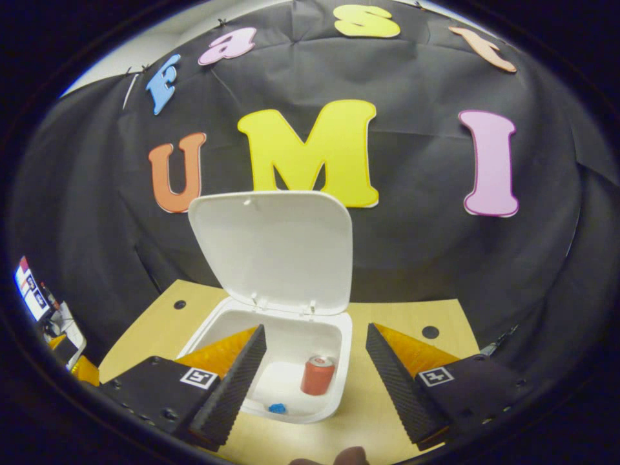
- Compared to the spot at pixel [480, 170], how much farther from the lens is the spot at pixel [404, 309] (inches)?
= 9.0
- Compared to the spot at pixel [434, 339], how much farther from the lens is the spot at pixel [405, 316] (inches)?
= 4.1
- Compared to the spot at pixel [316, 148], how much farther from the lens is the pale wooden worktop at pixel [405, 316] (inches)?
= 3.0
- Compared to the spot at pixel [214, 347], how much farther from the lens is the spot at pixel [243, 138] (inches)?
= 15.0
